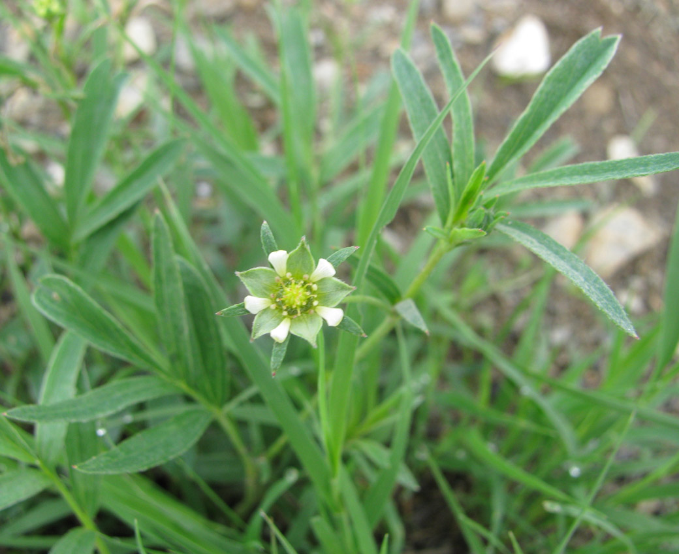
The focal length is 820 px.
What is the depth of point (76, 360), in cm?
7.9
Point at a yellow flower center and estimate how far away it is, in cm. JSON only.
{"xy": [294, 296], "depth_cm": 6.6}
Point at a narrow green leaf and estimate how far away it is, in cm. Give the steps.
Pixel: (260, 370)
Edge pixels: (165, 191), (333, 504)
Apparent size = √((333 - 165)² + (504 - 191)²) = 355 px
Actual size ≈ 3.4 cm
Distance = focal length × actual size / apparent size = 820 × 3.4 / 355 = 7.9 cm
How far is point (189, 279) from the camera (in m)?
0.08
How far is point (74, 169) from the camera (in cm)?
8.9
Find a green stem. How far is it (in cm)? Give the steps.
Pixel: (409, 294)
Edge pixels: (357, 360), (446, 245)
Apparent size = √((446 - 357)² + (360 - 245)²) = 145 px
Actual size ≈ 1.3 cm
Distance = focal length × actual size / apparent size = 820 × 1.3 / 145 = 7.4 cm
